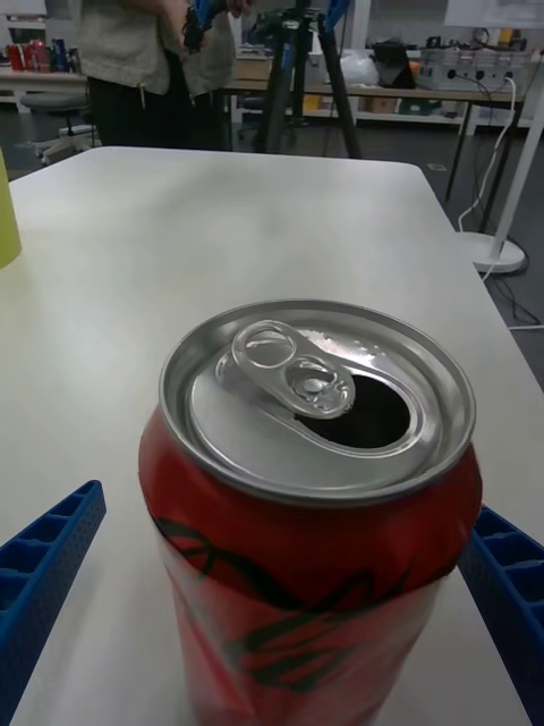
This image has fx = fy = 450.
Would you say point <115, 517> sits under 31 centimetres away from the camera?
Yes
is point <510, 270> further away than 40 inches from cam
Yes
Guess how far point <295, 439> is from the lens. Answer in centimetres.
Roughly 7.2 centimetres from the viewpoint.
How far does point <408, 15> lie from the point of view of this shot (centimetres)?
It's about 390.8 centimetres away.
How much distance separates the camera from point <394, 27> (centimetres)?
Estimated at 396.5 centimetres.
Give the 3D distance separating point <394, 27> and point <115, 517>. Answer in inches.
~197.8 inches
